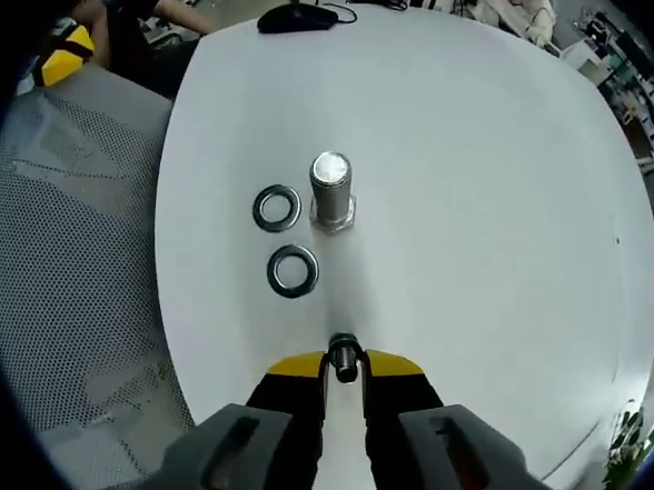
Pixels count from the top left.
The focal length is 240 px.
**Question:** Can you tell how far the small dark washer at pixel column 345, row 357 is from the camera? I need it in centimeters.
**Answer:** Maybe 11.8 centimeters.

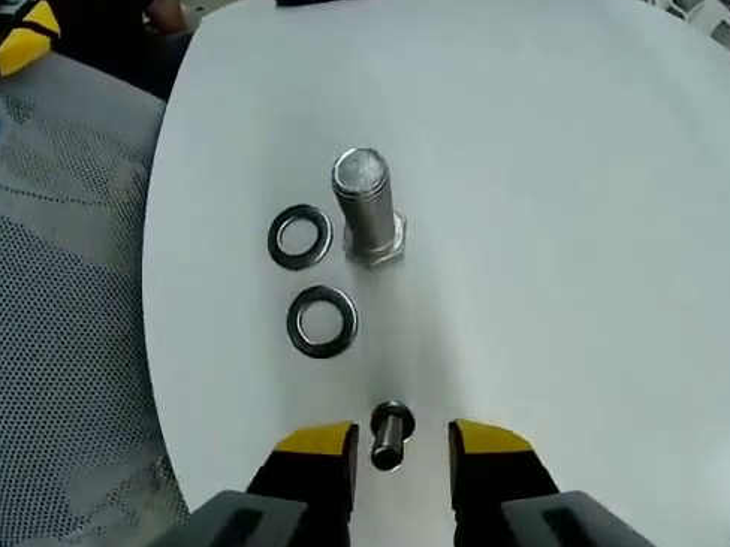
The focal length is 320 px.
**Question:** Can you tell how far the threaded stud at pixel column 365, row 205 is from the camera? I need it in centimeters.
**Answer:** Maybe 10.3 centimeters.

